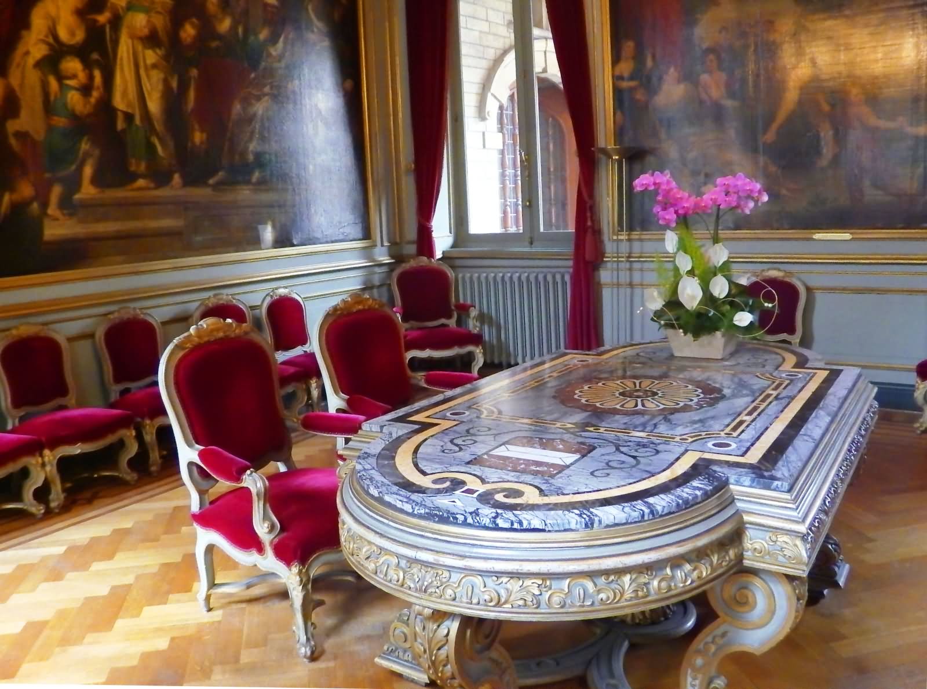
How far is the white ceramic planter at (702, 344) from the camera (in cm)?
308.2
